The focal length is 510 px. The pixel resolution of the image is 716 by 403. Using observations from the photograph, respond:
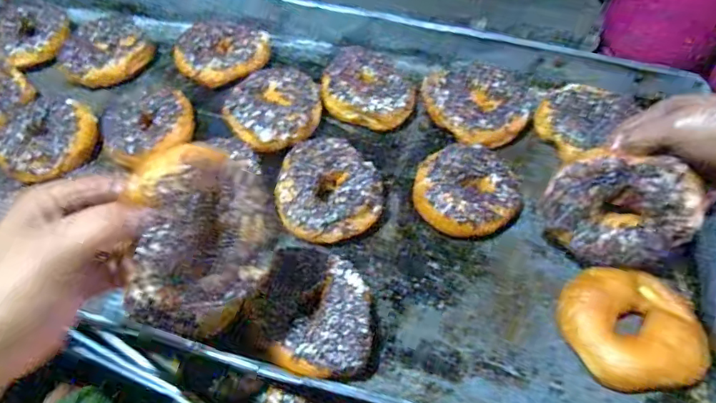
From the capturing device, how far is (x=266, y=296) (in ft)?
1.315

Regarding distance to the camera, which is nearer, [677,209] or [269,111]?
[677,209]

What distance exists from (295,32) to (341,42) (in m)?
0.057

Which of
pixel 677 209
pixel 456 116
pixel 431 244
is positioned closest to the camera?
pixel 677 209

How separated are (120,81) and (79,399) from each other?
0.374 m

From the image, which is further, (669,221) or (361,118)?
(361,118)

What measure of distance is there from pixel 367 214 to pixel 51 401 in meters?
0.433

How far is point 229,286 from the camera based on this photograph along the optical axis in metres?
0.302

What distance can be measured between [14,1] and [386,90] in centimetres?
47.2

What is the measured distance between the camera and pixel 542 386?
42.2 cm

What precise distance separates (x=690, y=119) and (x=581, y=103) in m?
0.175

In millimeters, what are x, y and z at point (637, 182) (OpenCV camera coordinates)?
(209, -15, 419)

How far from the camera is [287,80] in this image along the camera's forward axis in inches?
19.80

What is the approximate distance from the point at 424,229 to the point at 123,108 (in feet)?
1.044

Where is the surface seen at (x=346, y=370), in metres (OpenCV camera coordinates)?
(-0.010, 0.123, 0.375)

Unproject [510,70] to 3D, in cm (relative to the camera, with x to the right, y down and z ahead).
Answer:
(15.7, -14.0, 56.2)

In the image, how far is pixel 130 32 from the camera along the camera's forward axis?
0.545m

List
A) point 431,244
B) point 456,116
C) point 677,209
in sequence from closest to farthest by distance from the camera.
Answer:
point 677,209
point 431,244
point 456,116

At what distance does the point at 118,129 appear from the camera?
46.6 cm

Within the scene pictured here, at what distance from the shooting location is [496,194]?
1.587 feet

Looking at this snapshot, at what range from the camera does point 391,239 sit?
471mm

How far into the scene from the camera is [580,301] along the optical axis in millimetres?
439
